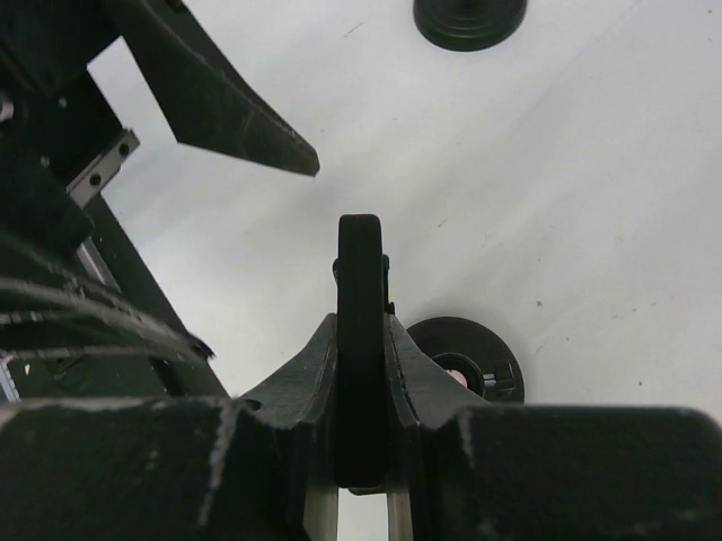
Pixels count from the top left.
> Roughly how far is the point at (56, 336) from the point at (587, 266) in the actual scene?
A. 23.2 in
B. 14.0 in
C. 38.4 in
B
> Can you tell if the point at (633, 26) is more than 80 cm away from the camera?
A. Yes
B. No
B
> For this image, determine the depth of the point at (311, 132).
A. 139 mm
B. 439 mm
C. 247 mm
B
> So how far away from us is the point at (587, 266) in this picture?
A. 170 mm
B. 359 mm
B
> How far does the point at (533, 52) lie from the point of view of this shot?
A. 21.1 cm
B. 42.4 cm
B
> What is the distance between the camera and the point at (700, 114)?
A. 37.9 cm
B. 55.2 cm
A
